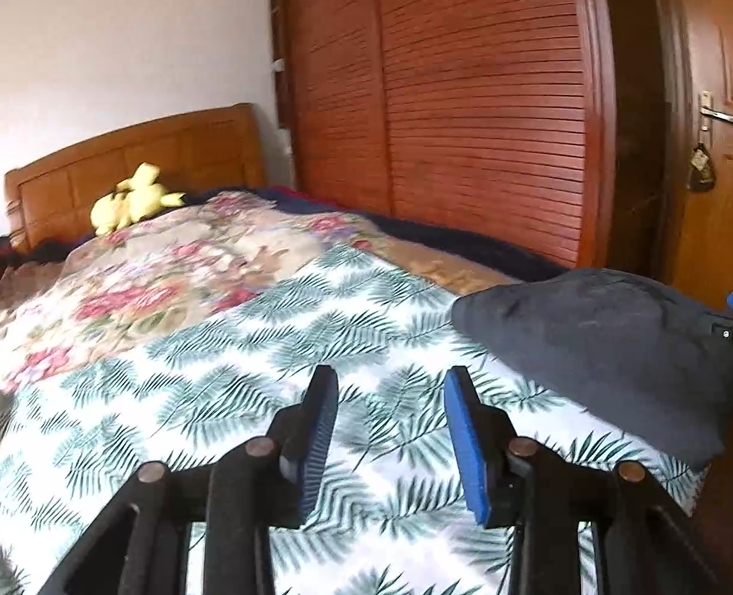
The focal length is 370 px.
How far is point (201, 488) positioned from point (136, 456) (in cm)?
44.3

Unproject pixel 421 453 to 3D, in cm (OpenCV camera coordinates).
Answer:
(5.7, 17.0, 37.3)

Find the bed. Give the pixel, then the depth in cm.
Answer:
[214,363], 56.7 cm

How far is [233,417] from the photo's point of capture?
0.450 metres

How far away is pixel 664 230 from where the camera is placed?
86.1 cm

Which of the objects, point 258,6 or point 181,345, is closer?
point 181,345

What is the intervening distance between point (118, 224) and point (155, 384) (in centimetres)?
119.7

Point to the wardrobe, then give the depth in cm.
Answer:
(456, 62), 74.3 cm

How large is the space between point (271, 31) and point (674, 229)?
7.091 ft

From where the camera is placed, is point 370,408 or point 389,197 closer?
point 370,408

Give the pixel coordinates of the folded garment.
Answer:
[606,357]

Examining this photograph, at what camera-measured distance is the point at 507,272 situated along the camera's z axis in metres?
0.639

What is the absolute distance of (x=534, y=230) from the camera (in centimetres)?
74.6

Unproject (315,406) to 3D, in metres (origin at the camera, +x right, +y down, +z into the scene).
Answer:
(-0.015, 0.031, 0.103)

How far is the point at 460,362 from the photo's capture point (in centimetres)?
47.6

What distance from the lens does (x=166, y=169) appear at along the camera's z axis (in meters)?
1.566

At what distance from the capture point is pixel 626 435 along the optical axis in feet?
0.954

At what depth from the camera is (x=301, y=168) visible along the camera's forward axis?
166.7cm

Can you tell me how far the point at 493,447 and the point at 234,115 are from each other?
2.055 meters

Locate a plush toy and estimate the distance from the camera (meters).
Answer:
[133,200], 1.384 meters

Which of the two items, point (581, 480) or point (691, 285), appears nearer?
point (581, 480)
